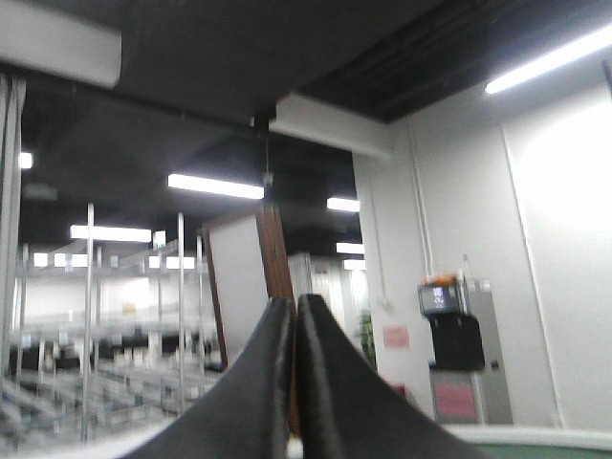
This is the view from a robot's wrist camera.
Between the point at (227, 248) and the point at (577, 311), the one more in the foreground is the point at (227, 248).
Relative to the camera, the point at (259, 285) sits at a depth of 2.22 meters.
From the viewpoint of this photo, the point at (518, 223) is 3.97 meters away.
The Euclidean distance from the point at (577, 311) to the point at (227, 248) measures 2.75 meters.
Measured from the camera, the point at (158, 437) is 0.06 meters away.
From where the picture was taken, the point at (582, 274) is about 3.55 meters away.
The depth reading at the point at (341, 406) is 0.07 meters.
